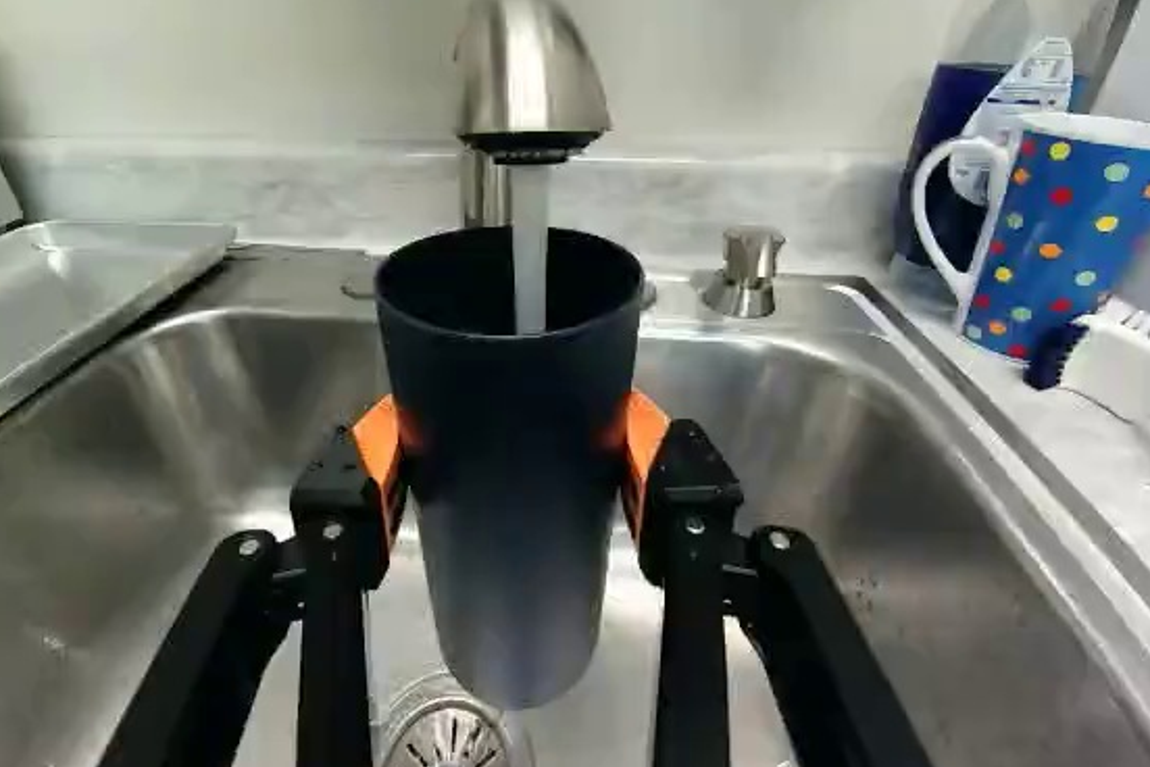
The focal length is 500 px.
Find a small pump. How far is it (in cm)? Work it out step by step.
Pixel: (744, 274)
Opposite edges: (735, 318), (749, 225)
Size in pixels = sqrt((749 - 735)^2 + (318 - 225)^2) = 94 px
Real size ≈ 7.0 cm
Depth = focal length * real size / size in pixels = 500 * 7.0 / 94 = 37.2 cm
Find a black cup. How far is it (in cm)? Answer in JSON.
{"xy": [517, 501], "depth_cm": 13.4}
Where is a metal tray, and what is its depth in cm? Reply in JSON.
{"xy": [30, 305], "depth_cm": 41.9}
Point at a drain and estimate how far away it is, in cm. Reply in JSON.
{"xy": [448, 749], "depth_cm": 33.3}
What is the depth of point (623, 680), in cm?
35.6
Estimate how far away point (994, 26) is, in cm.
33.7
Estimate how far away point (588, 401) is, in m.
0.126
